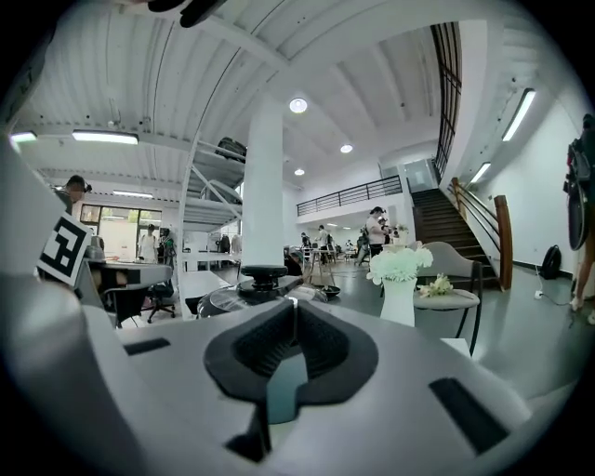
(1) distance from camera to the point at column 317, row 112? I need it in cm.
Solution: 420 centimetres.
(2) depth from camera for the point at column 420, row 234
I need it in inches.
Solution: 67 inches.
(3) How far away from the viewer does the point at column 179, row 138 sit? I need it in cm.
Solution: 173 centimetres.
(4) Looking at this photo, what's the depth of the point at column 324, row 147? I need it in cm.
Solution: 614 centimetres.
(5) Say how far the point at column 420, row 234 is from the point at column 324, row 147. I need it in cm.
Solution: 613 centimetres.
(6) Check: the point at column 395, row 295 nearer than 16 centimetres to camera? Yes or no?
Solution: No.
